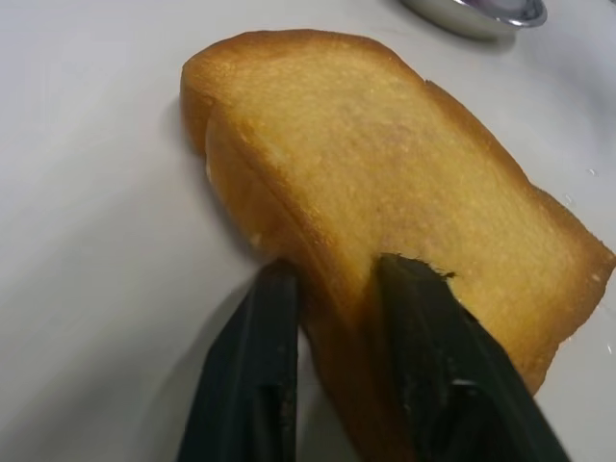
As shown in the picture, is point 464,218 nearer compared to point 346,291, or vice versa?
point 346,291

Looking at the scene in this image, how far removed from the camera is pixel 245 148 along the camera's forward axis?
0.098 metres

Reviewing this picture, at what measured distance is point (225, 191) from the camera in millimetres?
102

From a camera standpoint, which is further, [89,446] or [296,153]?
[296,153]

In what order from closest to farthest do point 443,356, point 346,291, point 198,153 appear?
1. point 443,356
2. point 346,291
3. point 198,153

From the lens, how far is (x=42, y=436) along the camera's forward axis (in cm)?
7.0

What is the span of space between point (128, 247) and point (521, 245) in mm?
113

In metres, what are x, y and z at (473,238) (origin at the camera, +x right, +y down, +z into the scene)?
(0.050, 0.001, 0.113)

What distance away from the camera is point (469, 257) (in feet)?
0.356

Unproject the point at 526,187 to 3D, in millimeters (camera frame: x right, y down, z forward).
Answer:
(79, -17, 136)

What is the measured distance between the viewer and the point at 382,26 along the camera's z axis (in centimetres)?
21.3

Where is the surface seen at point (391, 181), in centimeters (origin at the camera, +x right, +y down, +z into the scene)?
(2.5, -1.6, 11.3)

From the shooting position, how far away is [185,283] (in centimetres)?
9.4

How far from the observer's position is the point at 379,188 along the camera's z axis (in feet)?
0.359

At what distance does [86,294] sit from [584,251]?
149 mm

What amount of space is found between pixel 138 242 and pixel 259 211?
31 millimetres

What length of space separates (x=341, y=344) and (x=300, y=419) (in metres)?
0.021

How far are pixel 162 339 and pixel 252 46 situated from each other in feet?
0.311

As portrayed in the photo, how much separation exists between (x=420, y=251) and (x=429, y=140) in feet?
0.162

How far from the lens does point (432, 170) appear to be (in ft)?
0.405

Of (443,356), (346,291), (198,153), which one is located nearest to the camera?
(443,356)

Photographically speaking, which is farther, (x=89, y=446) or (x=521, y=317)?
(x=521, y=317)

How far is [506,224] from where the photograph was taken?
0.397 ft
